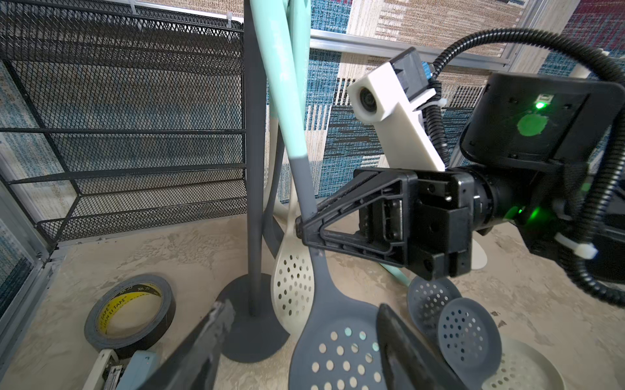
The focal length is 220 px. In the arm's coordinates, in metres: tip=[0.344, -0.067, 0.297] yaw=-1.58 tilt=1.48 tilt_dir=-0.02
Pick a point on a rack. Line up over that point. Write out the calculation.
Rack: at (253, 169)
Going straight down, the gripper lands: below the image
Error right in the image ≈ -0.049 m
Error up in the image ≈ 0.146 m
Image right, in the arm's axes = (cos(yaw), sin(yaw)) = (cos(-1.58), sin(-1.58)) = (-0.009, -1.000)
Image up, in the arm's axes = (-sin(yaw), cos(yaw)) = (1.000, -0.009)
Move = error right × image right + error up × image up = -0.049 × (-0.009, -1.000) + 0.146 × (1.000, -0.009) = (0.146, 0.048) m
Target = tip + move = (0.344, -0.067) + (0.146, 0.048) = (0.490, -0.019) m
Length of the move = √(0.146² + 0.048²) = 0.154 m
Already lined up (within 0.02 m)? 0.154 ≥ 0.02, so no
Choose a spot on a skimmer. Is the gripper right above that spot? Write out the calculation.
Skimmer: at (305, 189)
Going straight down, the gripper lands: below the image
Error right in the image ≈ 0.001 m
Error up in the image ≈ 0.075 m
Image right, in the arm's axes = (cos(yaw), sin(yaw)) = (cos(-1.58), sin(-1.58)) = (-0.009, -1.000)
Image up, in the arm's axes = (-sin(yaw), cos(yaw)) = (1.000, -0.009)
Move = error right × image right + error up × image up = 0.001 × (-0.009, -1.000) + 0.075 × (1.000, -0.009) = (0.075, -0.002) m
Target = tip + move = (0.344, -0.067) + (0.075, -0.002) = (0.419, -0.069) m
Length of the move = √(0.075² + (-0.002)²) = 0.075 m
Lined up (within 0.02 m)? 0.075 ≥ 0.02, so no
